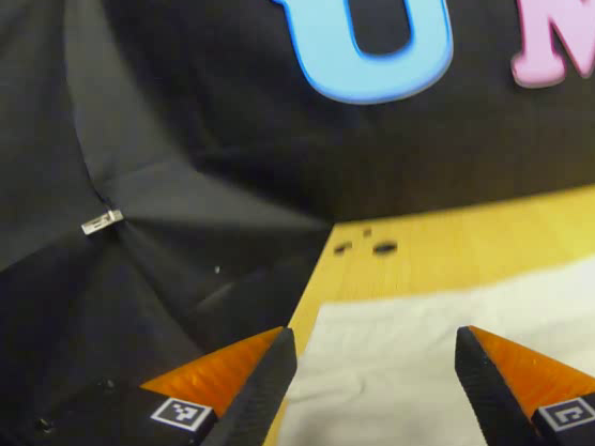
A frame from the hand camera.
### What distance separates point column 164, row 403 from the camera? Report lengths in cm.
About 8.8 cm from the camera.

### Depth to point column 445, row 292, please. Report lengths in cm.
It's roughly 52.3 cm from the lens.

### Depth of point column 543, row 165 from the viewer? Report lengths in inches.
Looks like 23.1 in.

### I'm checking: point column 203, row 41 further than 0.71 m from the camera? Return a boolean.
false

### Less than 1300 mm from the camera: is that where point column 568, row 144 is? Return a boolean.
true

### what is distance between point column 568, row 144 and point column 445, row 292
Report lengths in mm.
Somewhere around 451 mm.

